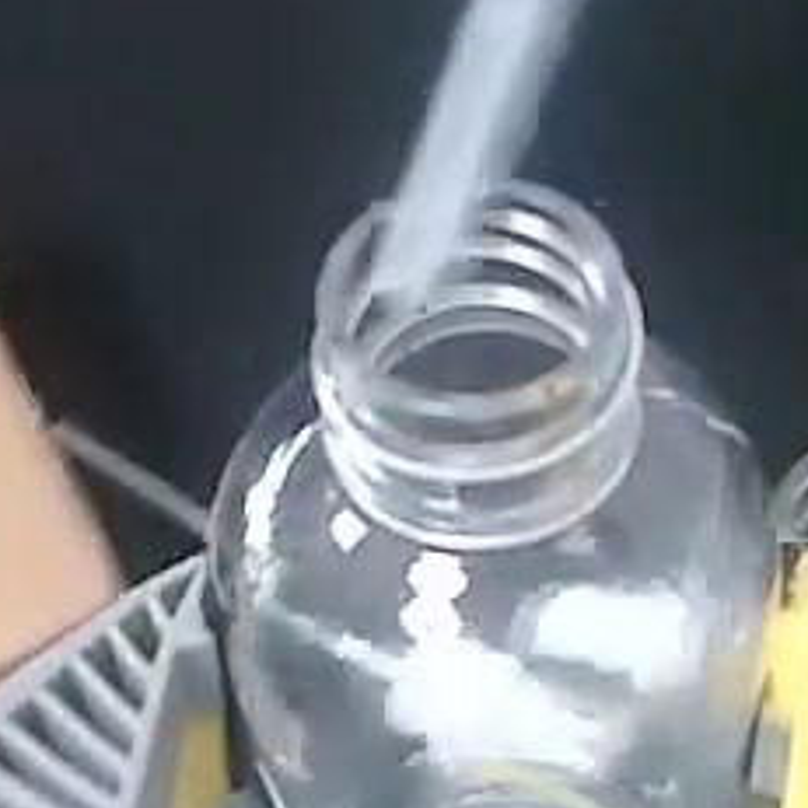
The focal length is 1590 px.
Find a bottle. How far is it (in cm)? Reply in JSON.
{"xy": [494, 547], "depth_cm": 10.5}
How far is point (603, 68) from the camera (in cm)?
40.5
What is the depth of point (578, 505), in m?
0.10
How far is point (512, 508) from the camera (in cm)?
10.3
